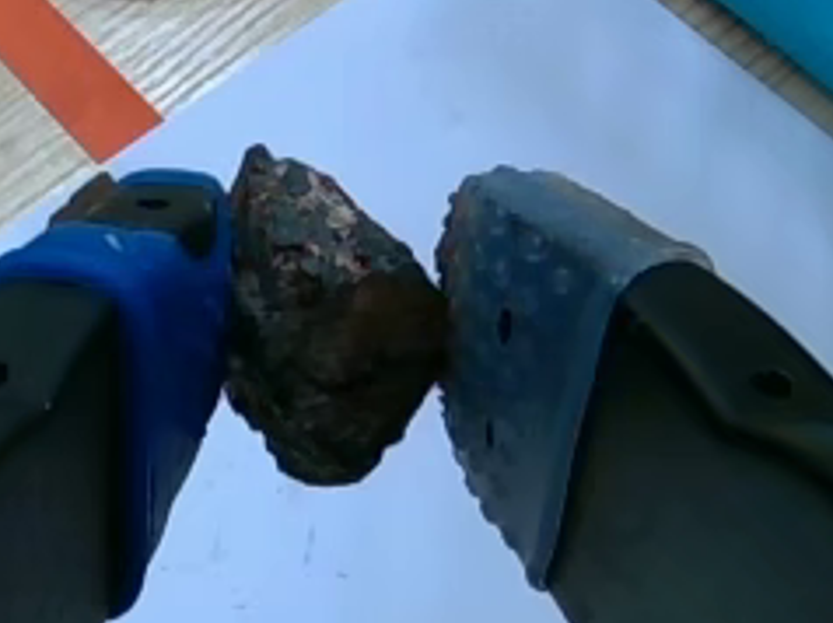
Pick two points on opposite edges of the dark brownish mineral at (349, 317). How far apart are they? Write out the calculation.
Actual span: about 2.1 cm
Endpoints: (233, 315), (447, 319)
Span in pixels = sqrt((447 - 233)^2 + (319 - 315)^2) = 214 px
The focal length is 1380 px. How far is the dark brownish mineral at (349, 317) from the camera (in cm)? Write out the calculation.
Depth = focal length * actual span / span in pixels = 1380 * 2.1 / 214 = 13.5 cm
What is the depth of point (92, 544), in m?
0.112
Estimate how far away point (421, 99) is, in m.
0.327
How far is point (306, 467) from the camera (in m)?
0.135
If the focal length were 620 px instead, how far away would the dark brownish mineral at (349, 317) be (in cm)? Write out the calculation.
Depth = focal length * actual span / span in pixels = 620 * 2.1 / 214 = 6.1 cm
